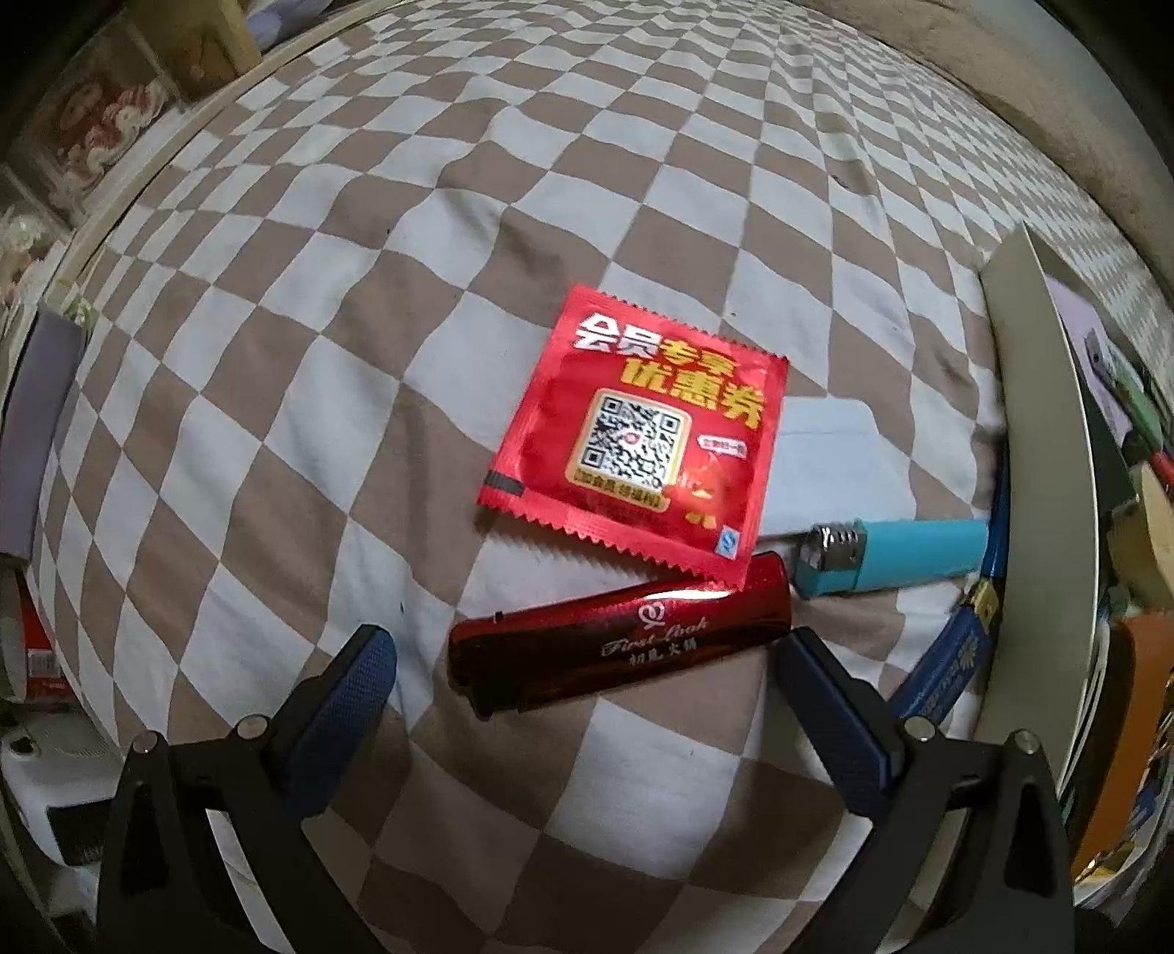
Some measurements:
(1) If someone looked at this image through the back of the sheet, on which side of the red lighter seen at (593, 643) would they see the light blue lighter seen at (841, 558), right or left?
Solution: left
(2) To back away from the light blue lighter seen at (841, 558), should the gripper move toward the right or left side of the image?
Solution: left
